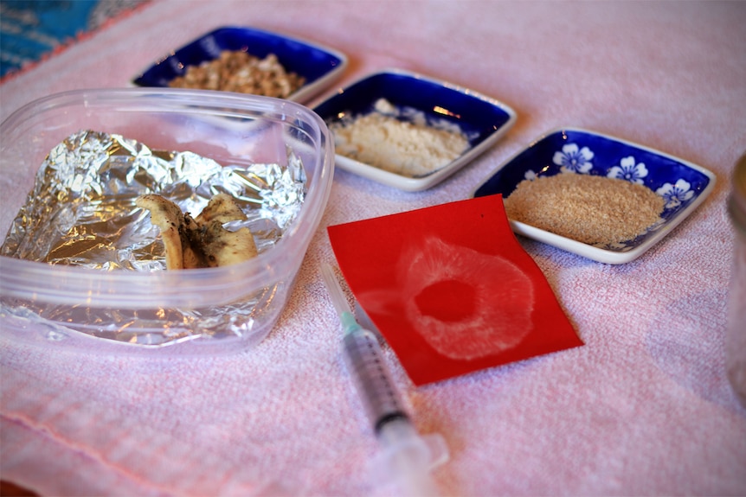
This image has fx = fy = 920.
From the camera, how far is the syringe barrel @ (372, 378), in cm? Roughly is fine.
~32 cm

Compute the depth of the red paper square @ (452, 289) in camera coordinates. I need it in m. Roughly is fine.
~0.36 m

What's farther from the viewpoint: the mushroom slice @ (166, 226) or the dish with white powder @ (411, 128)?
The dish with white powder

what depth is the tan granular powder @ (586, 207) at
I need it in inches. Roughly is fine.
~16 in

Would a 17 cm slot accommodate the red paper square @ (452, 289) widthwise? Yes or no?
Yes

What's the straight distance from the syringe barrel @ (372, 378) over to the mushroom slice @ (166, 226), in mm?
~105 mm

